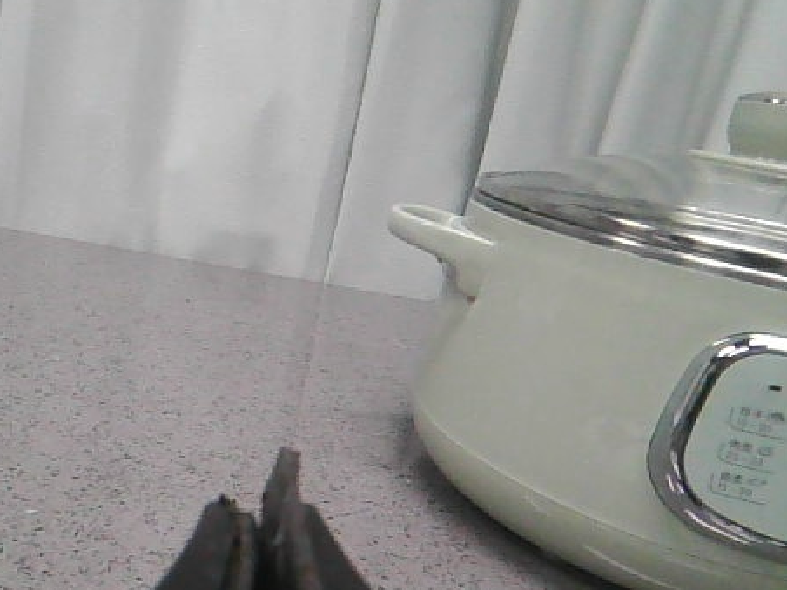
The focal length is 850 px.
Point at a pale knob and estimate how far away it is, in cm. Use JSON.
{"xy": [775, 127], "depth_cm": 34.9}
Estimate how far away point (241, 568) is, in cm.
10.1
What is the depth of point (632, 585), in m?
0.320
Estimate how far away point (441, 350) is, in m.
0.384
